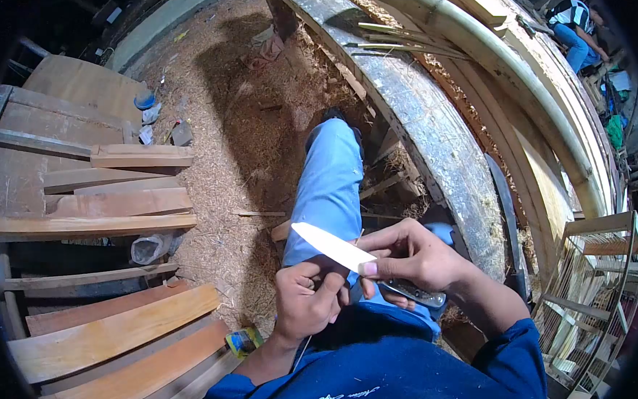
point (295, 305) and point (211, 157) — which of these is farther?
point (211, 157)

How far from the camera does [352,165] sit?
43.0 cm

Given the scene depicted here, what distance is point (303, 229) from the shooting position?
0.742 ft

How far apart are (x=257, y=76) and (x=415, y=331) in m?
1.318

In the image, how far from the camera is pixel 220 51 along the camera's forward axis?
1200 millimetres

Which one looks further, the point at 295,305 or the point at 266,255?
the point at 266,255

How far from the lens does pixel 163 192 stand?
81.9cm

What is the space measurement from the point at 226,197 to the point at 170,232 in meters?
0.323

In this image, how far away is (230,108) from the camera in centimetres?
106.0

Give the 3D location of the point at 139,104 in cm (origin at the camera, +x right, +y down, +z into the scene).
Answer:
(-147.1, -78.5, 125.7)

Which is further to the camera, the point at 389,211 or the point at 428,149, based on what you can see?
the point at 389,211

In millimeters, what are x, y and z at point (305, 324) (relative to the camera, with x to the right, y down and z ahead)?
(-15, 137, 216)

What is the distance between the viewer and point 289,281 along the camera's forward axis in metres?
0.226

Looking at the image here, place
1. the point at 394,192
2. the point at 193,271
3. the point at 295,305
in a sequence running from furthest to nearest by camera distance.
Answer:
the point at 193,271
the point at 394,192
the point at 295,305

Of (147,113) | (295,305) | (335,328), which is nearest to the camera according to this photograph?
(295,305)

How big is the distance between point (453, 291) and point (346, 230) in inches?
9.56

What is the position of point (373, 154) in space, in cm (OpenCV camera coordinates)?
(21.0, -17.7, 83.8)

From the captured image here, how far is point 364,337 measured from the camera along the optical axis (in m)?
0.351

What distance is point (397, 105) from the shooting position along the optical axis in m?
0.368

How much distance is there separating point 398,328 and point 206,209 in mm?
908

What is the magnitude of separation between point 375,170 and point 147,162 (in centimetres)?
107.0

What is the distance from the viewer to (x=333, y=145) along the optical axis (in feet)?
1.374

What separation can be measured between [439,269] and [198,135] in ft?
3.956
